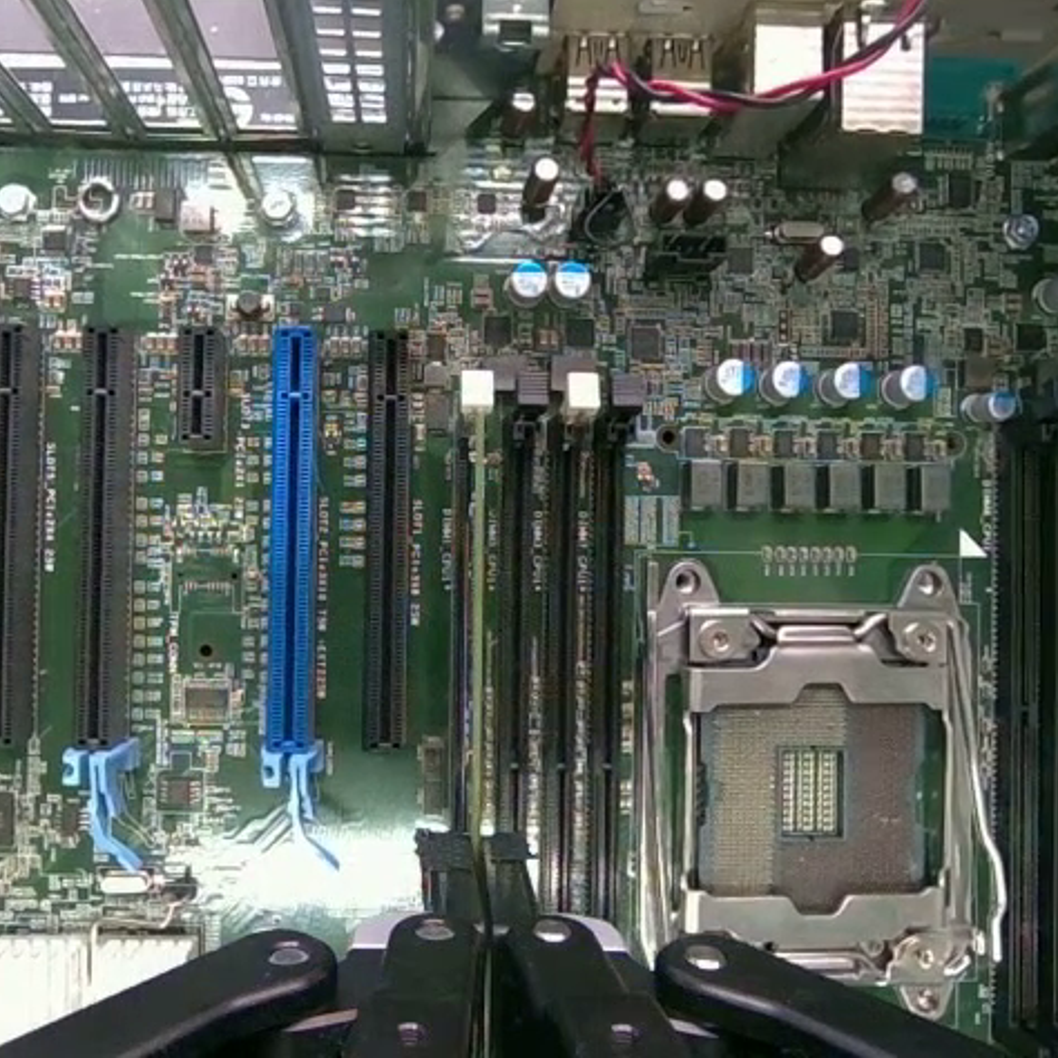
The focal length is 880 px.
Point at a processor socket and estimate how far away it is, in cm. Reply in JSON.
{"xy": [813, 771], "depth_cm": 19.6}
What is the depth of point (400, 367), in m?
0.191
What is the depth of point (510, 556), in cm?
19.6
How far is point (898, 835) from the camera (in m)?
0.196
